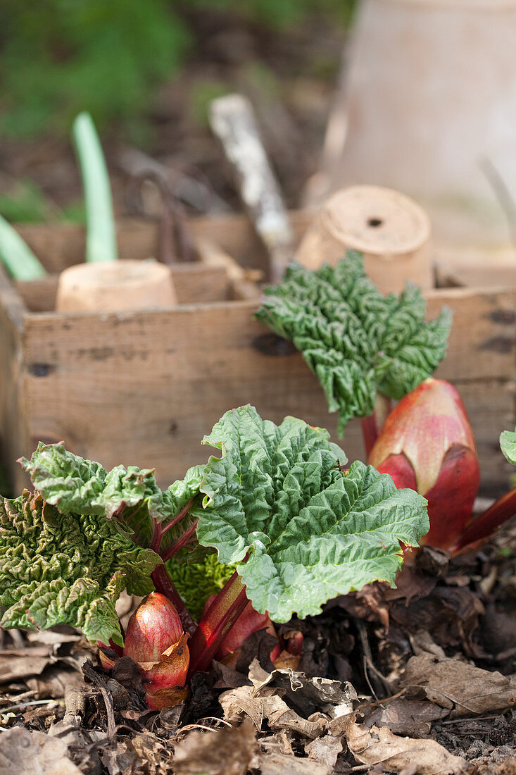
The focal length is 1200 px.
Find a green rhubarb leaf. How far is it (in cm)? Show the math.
Position in the image: (300, 516)
Edges: (208, 464), (398, 566)
Span in pixels = √((398 − 208)² + (566 − 464)²) = 216 px
Real span ≈ 12.2 cm
Distance from the camera = focal length × real span ÷ span in pixels = 1200 × 12.2 ÷ 216 = 67.8 cm
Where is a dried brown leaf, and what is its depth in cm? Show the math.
Position in the image: (305, 690)
Edges: (248, 674), (352, 704)
Span in pixels = √((352 − 248)² + (704 − 674)²) = 108 px
Real span ≈ 6.2 cm
Distance from the camera = focal length × real span ÷ span in pixels = 1200 × 6.2 ÷ 108 = 68.9 cm
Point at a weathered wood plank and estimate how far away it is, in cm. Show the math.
Position in the image: (207, 384)
Edges: (29, 384), (509, 380)
Span in pixels = √((509 − 29)² + (384 − 380)²) = 480 px
Real span ≈ 35.7 cm
Distance from the camera = focal length × real span ÷ span in pixels = 1200 × 35.7 ÷ 480 = 89.2 cm
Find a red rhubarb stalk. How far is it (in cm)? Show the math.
Position in the image: (216, 624)
Edges: (188, 677), (240, 578)
Span in pixels = √((240 − 188)² + (677 − 578)²) = 112 px
Real span ≈ 6.5 cm
Distance from the camera = focal length × real span ÷ span in pixels = 1200 × 6.5 ÷ 112 = 69.6 cm
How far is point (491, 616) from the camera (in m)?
0.798
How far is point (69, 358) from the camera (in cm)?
85.6
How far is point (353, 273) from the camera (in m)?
0.847
